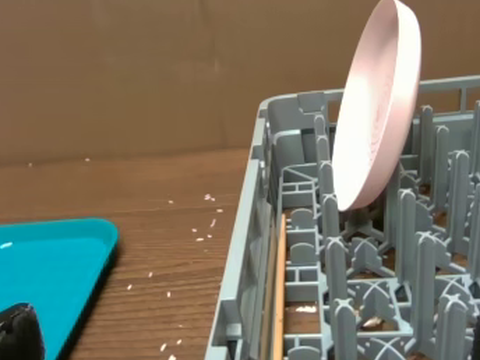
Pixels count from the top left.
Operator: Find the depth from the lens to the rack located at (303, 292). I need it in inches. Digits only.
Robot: 13.9
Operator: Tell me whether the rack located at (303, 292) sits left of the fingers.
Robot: no
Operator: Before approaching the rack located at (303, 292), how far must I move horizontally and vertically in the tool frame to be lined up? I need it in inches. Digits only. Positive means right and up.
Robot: 1.4, -6.6
